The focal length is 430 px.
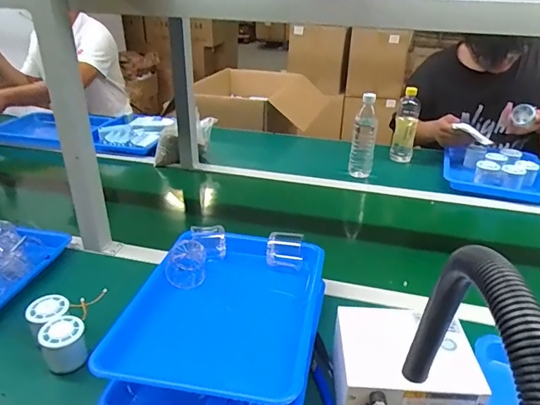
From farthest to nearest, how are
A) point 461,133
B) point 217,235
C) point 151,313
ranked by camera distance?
point 461,133 → point 217,235 → point 151,313

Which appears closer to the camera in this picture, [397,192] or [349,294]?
[349,294]

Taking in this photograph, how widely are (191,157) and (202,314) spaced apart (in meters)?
0.648

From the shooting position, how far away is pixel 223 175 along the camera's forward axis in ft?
4.195

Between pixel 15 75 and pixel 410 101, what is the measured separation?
1.746 meters

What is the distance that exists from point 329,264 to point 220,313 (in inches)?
24.98

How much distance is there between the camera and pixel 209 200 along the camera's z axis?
1.296 m

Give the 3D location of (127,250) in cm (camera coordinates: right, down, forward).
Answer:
(-28.5, 9.5, 87.2)

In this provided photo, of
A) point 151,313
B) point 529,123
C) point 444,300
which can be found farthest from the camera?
point 529,123

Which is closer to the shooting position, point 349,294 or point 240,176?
point 349,294

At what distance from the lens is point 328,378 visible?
0.613 metres

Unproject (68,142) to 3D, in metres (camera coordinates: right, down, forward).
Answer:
(-0.347, -0.102, 0.746)

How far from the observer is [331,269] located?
4.134 ft

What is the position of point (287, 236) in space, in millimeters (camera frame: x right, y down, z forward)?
(30, 57, 723)

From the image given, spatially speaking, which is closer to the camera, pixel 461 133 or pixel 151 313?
pixel 151 313

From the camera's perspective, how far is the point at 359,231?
126.3cm

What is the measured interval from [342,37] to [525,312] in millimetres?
2631

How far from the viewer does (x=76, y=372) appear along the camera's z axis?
60.8cm

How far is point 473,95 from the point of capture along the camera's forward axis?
54.12 inches

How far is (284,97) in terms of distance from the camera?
5.324ft

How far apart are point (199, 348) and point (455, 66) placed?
1.225 metres

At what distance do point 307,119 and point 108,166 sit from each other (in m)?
0.730

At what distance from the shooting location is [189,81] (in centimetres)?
113.6
